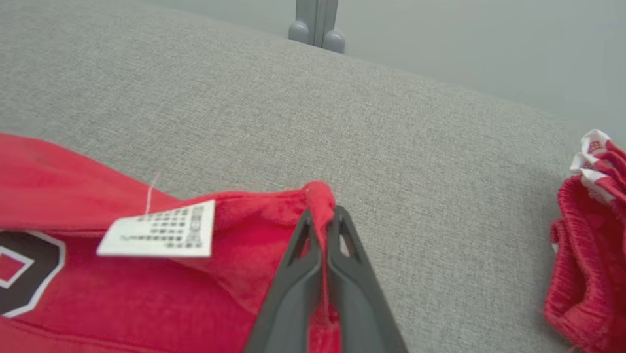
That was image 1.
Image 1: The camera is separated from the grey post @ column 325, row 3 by 56.7 centimetres.
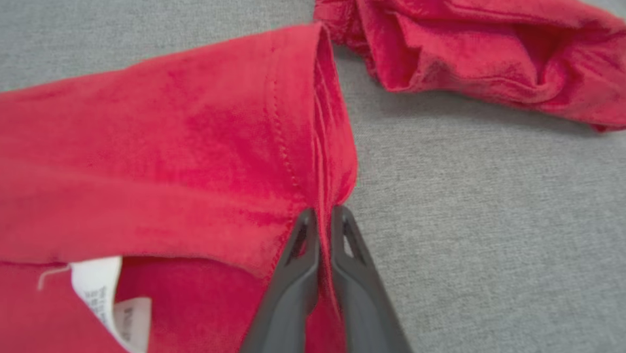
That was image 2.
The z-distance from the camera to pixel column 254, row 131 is 11.7 centimetres.
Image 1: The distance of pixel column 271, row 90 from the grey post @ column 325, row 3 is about 38.9 centimetres.
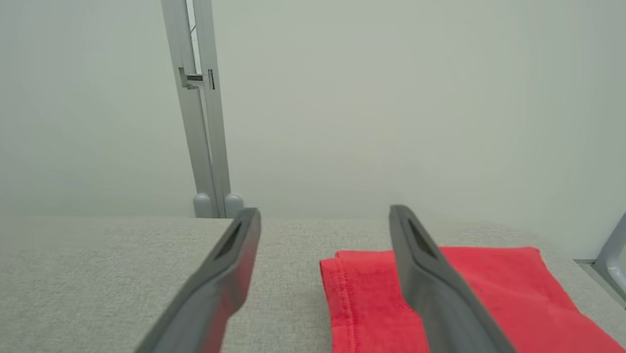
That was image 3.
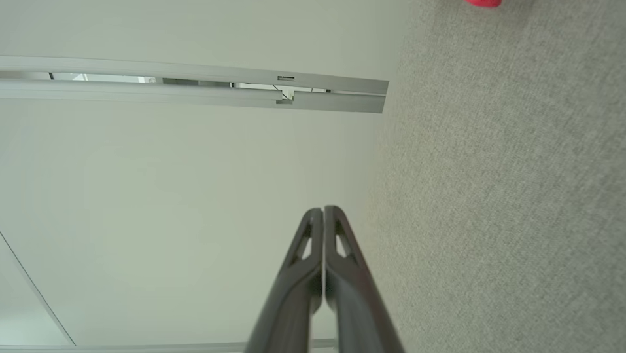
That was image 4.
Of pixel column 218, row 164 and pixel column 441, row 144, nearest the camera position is pixel column 441, row 144.
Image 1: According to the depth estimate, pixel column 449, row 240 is 18.9 centimetres from the camera.
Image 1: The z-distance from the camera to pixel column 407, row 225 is 19.2 centimetres.
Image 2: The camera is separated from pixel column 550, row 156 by 16.0 centimetres.
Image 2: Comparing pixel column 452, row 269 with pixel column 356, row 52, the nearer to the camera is pixel column 452, row 269.
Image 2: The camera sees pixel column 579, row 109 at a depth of 15.3 centimetres.
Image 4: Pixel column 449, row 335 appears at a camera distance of 22.6 centimetres.
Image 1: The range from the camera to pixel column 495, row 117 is 28.2 centimetres.
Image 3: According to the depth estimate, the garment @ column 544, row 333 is 21.7 centimetres from the camera.
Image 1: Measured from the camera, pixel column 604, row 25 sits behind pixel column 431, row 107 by 17.2 centimetres.
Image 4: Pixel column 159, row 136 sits 74.0 centimetres from the camera.
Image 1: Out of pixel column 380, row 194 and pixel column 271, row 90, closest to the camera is pixel column 380, row 194.
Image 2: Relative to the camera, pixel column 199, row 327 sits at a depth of 11.8 centimetres.
